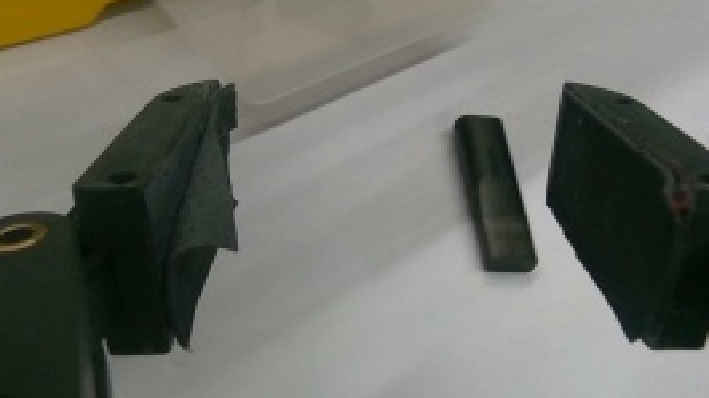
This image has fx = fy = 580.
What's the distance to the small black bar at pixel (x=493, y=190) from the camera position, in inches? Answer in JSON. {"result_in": 7.6}
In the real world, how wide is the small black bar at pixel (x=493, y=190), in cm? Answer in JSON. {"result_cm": 1.8}
